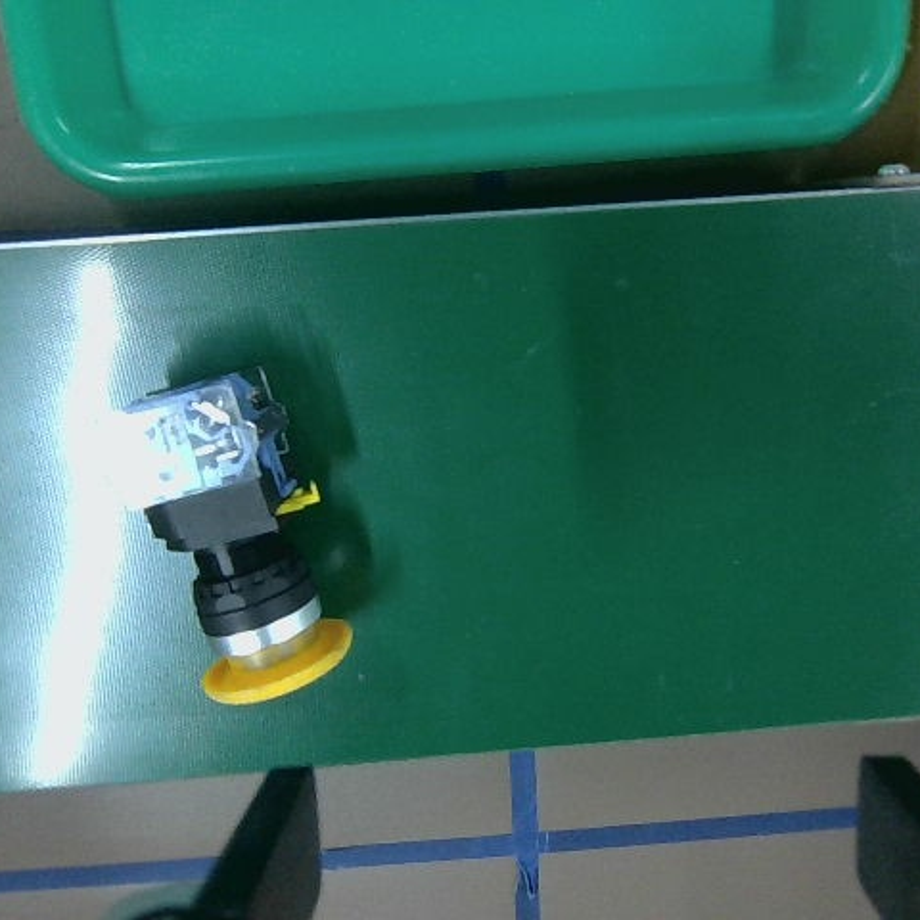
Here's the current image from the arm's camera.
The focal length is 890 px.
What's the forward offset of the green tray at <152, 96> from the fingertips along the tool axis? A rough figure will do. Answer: 10 cm
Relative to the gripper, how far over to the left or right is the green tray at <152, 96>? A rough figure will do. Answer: left by 11 cm
